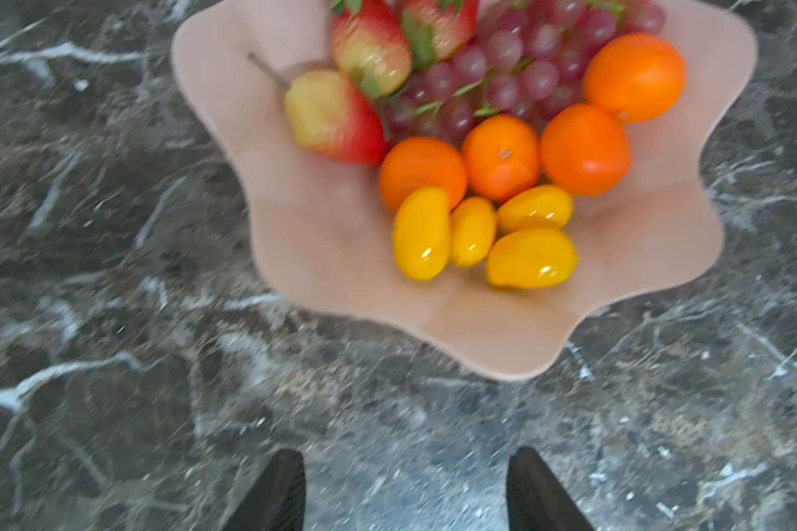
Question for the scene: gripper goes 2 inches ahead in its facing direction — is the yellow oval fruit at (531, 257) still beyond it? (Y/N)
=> Y
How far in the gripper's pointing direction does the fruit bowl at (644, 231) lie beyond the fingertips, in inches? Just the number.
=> 4.5
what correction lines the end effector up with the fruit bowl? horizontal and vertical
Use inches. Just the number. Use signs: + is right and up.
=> +4.5, +0.0
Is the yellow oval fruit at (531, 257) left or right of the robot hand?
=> right
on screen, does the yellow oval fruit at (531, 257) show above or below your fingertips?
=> above
